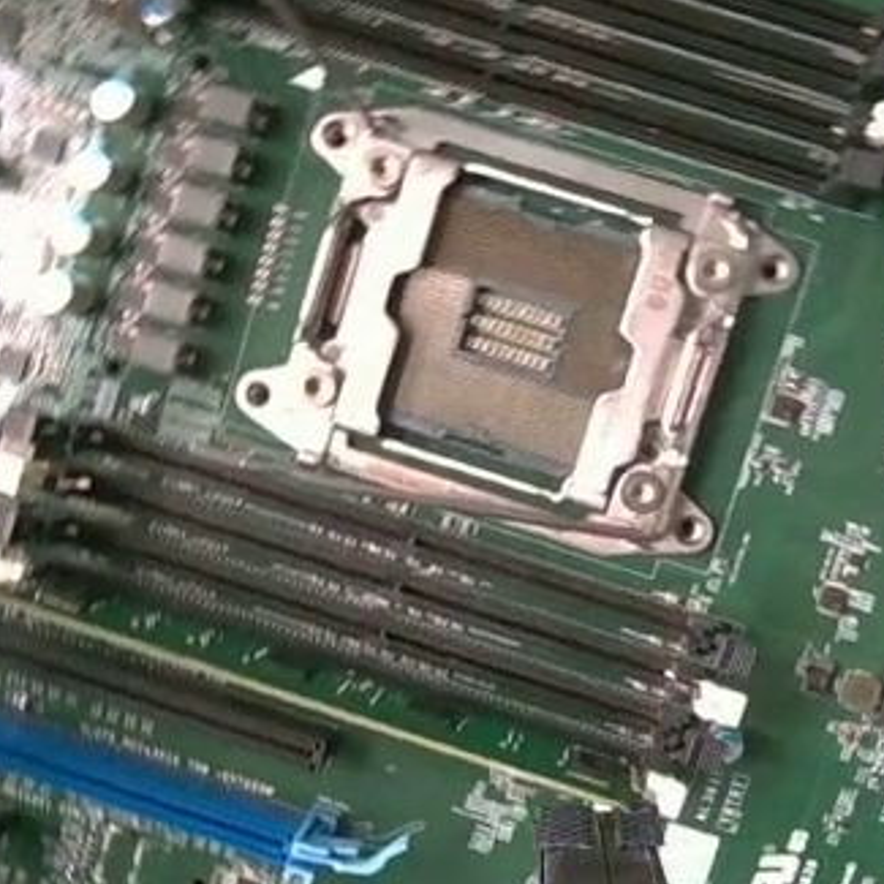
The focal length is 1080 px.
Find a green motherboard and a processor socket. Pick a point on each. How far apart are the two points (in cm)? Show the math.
Green motherboard: at (784, 542), depth ≈ 22.2 cm
Processor socket: at (523, 303), depth ≈ 22.0 cm
Gap in the image plane ≈ 7.3 cm
Depth gap = 22.2 − 22.0 = 0.2 cm
Distance = √(gap in the image plane² + depth gap²) = √(7.3² + 0.2²) = 7.3 cm
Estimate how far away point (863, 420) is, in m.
0.220
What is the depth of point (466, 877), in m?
0.230
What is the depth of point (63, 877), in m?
0.236
